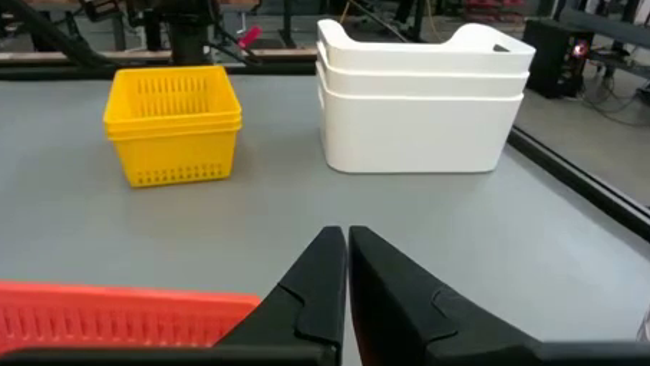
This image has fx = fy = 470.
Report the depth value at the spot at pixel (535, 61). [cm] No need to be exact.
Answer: 328
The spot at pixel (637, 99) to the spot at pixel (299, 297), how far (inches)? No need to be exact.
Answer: 147
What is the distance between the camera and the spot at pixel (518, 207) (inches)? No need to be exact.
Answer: 17
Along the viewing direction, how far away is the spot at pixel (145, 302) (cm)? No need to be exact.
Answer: 21
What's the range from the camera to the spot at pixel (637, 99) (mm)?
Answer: 3116
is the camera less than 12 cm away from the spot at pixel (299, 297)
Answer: yep
